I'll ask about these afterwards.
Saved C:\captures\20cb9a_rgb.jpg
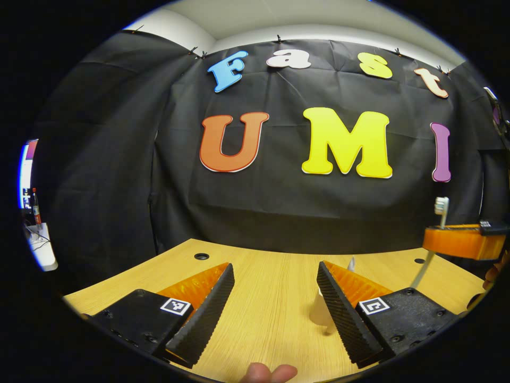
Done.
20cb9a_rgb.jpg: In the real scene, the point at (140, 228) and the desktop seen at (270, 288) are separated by 23.1 in, point to point.
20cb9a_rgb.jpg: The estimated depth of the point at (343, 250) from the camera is 21.0 in.
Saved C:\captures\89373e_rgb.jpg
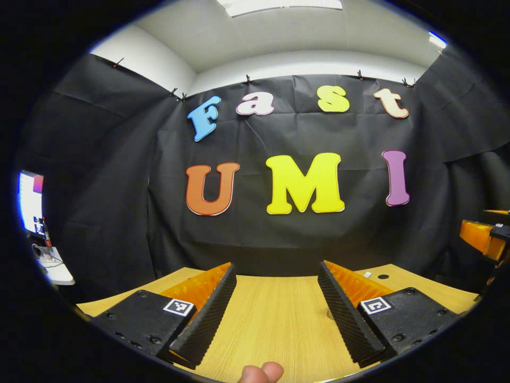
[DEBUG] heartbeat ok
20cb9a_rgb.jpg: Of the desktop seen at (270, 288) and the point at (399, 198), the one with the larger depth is the point at (399, 198).
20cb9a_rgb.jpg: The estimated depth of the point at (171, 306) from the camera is 2.4 in.
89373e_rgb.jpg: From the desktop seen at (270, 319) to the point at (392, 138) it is 39.6 in.
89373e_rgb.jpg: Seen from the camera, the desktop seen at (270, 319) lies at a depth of 14.8 in.
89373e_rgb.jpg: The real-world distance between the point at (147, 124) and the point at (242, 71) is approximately 38.1 in.
